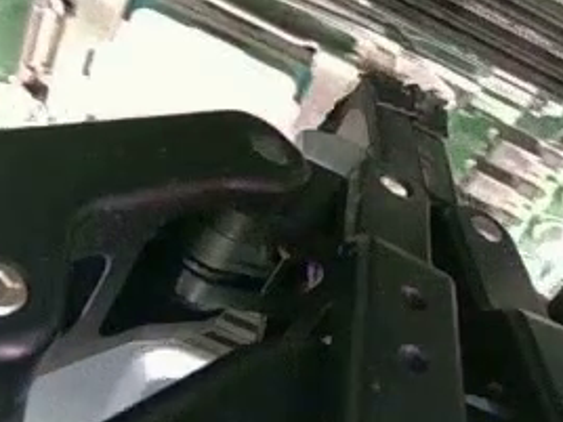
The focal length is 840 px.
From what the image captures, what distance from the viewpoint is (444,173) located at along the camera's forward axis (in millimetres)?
141

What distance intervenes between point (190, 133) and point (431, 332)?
4.0 cm

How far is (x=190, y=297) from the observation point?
4.21 inches

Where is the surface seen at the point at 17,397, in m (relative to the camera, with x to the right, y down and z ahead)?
(-0.022, 0.016, 0.073)

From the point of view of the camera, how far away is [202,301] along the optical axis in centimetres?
10.7

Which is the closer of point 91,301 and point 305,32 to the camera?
point 91,301

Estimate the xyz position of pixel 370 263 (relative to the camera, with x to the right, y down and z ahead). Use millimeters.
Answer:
(10, 6, 92)

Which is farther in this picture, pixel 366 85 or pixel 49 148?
pixel 366 85

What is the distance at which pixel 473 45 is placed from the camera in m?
0.171

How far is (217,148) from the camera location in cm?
10.6

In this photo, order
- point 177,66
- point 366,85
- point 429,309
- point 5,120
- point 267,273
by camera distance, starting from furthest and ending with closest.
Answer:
point 5,120
point 177,66
point 366,85
point 267,273
point 429,309

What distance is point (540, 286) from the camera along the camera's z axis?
0.210 metres

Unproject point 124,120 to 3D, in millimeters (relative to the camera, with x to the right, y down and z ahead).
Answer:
(-19, -11, 102)

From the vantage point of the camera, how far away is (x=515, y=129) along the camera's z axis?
0.603 ft

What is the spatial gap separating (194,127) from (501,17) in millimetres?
85

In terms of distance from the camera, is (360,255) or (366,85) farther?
(366,85)

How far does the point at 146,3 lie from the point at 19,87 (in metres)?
0.042

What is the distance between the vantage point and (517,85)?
0.177 metres

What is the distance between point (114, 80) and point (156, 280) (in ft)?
0.312

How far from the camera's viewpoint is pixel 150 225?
95mm

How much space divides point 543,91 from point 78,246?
0.122 metres

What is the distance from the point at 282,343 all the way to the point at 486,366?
0.092 feet

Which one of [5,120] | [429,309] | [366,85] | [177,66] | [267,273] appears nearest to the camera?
[429,309]
